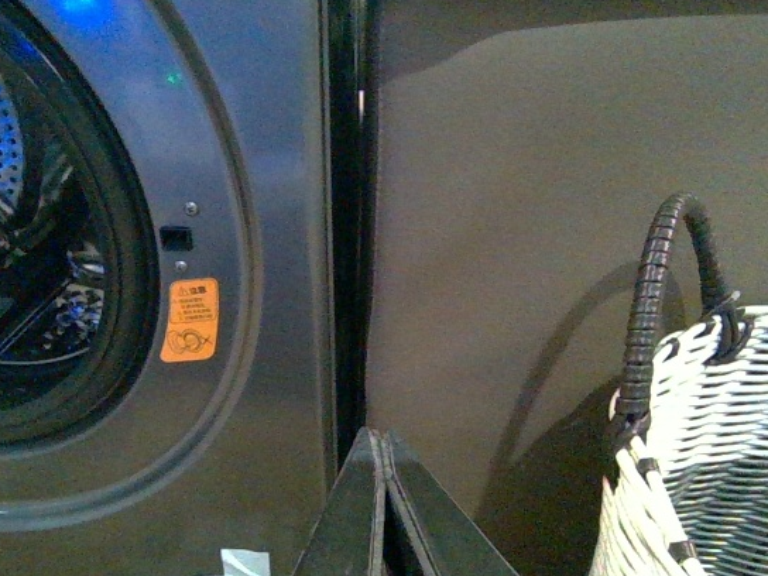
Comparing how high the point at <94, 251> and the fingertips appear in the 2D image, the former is higher.
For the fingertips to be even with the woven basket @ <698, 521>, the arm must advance 21.2 cm.
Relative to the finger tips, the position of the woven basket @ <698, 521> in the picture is lower.
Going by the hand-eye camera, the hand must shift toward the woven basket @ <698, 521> down.
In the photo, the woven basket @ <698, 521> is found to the right of the gripper.
